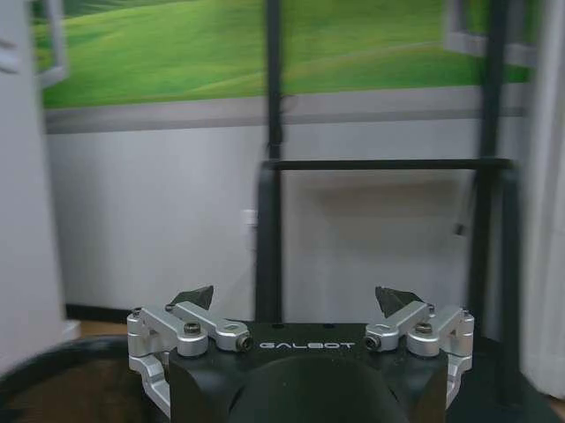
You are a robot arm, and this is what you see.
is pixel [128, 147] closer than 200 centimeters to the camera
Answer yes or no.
Yes
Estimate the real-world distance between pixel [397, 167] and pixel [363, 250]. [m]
0.392
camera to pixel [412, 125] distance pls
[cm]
94.2
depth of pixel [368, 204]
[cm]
99.9
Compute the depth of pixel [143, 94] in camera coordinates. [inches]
43.2
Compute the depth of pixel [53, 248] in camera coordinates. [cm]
95.7
